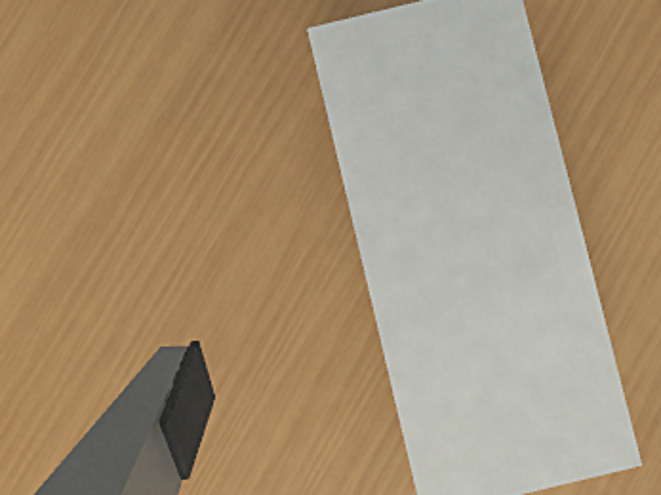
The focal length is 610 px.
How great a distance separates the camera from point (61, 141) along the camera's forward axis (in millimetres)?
196

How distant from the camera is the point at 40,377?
0.20 m

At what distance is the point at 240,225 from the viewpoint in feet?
0.62

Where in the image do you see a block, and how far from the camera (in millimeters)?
[473, 248], 146 millimeters

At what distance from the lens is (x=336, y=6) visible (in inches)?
7.24

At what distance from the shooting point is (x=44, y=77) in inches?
7.73

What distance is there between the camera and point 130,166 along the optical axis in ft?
0.64
